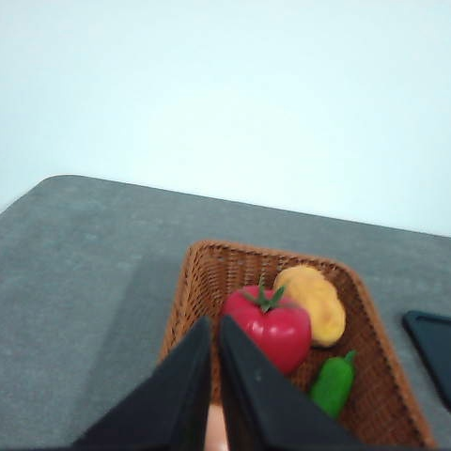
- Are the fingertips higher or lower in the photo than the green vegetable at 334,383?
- Higher.
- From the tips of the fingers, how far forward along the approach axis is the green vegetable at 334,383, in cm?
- 18.2 centimeters.
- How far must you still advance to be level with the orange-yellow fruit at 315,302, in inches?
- 10.3 inches.
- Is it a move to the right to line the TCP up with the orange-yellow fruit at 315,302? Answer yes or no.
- Yes.
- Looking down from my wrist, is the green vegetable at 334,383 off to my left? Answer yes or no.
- No.
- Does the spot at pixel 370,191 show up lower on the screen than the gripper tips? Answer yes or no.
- No.
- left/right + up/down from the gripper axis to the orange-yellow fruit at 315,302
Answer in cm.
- 9.7 centimeters to the right and 14.5 centimeters down.
